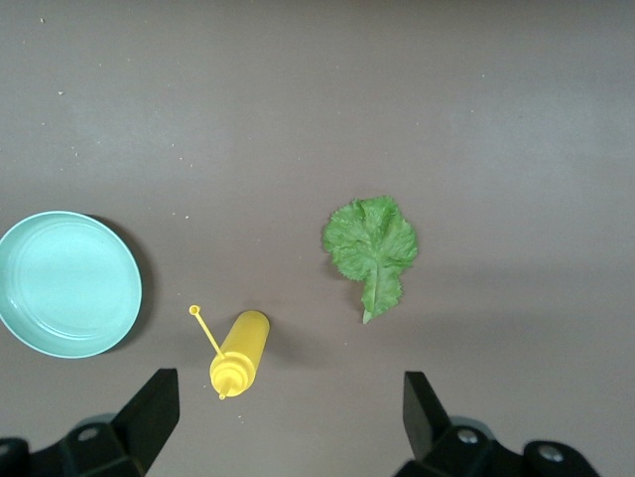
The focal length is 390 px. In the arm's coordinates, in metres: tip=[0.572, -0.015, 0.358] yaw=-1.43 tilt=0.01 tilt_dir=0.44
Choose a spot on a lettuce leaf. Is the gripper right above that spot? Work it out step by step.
Lettuce leaf: at (369, 238)
Going straight down, the gripper lands at: (310, 256)
Gap right in the image ≈ 0.079 m
Gap up in the image ≈ 0.023 m
Image right, in the arm's axes = (cos(yaw), sin(yaw)) = (cos(-1.43), sin(-1.43)) = (0.140, -0.990)
Image up, in the arm's axes = (-sin(yaw), cos(yaw)) = (0.990, 0.140)
Move = gap right × image right + gap up × image up = 0.079 × (0.140, -0.990) + 0.023 × (0.990, 0.140) = (0.034, -0.075) m
New position = tip + move = (0.572, -0.015) + (0.034, -0.075) = (0.606, -0.090) m
Length of the move = √(0.034² + (-0.075)²) = 0.082 m
Lined up (within 0.02 m)? 0.082 ≥ 0.02, so no
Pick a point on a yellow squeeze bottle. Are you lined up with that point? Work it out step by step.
Yellow squeeze bottle: at (234, 365)
Going straight down, the gripper lands at: (310, 256)
Gap right in the image ≈ -0.074 m
Gap up in the image ≈ -0.087 m
Image right, in the arm's axes = (cos(yaw), sin(yaw)) = (cos(-1.43), sin(-1.43)) = (0.140, -0.990)
Image up, in the arm's axes = (-sin(yaw), cos(yaw)) = (0.990, 0.140)
Move = gap right × image right + gap up × image up = -0.074 × (0.140, -0.990) + (-0.087) × (0.990, 0.140) = (-0.096, 0.061) m
New position = tip + move = (0.572, -0.015) + (-0.096, 0.061) = (0.476, 0.046) m
Length of the move = √((-0.096)² + 0.061²) = 0.114 m
Lined up (within 0.02 m)? 0.114 ≥ 0.02, so no
